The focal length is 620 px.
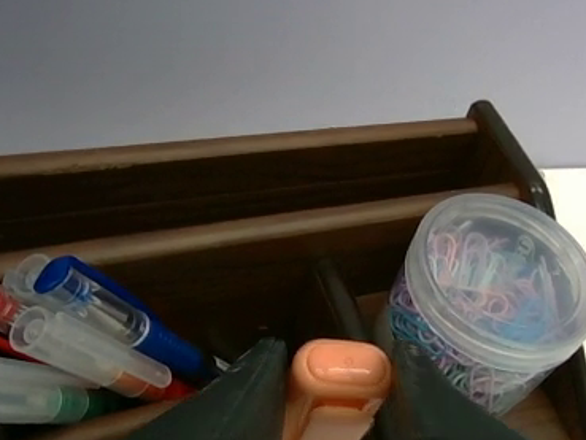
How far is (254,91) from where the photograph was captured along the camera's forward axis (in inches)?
13.31

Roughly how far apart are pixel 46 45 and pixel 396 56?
17.0cm

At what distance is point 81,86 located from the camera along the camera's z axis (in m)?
0.317

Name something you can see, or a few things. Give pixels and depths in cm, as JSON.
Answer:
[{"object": "brown tray", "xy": [213, 158], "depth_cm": 20.2}, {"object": "orange marker", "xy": [340, 372], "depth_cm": 13.0}]

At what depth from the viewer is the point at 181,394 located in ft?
0.349

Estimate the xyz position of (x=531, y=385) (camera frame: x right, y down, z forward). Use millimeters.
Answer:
(71, 49, 176)

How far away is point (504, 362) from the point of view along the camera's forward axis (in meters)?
0.166

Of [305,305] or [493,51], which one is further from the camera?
[493,51]

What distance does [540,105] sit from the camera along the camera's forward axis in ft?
1.273

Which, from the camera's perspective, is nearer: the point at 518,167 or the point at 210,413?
the point at 210,413

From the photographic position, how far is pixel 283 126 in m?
0.359

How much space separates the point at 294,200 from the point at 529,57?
214 mm

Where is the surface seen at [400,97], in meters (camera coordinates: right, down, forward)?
(0.063, -0.070, 0.361)

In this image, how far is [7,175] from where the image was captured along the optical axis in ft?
0.598

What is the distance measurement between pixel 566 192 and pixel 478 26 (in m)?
0.151

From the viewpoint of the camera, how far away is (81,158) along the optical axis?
191mm

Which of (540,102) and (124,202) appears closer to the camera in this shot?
(124,202)

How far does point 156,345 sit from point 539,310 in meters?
0.111
